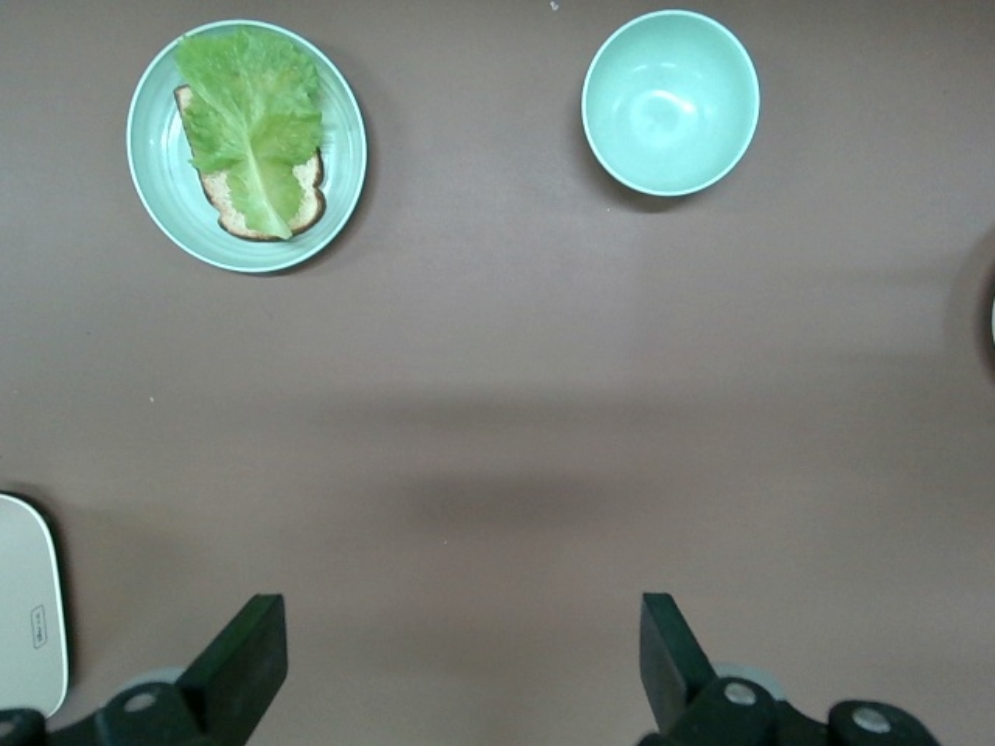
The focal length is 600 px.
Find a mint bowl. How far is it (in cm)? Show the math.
Location: (672, 86)
Endpoints: (582, 103), (759, 103)
Apparent size = 759 - 582 = 177 px
True size ≈ 13.4 cm
Depth = focal length × true size / apparent size = 600 × 13.4 / 177 = 45.4 cm
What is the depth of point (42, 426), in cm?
55.0
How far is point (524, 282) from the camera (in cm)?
52.0
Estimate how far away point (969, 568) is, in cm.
55.2
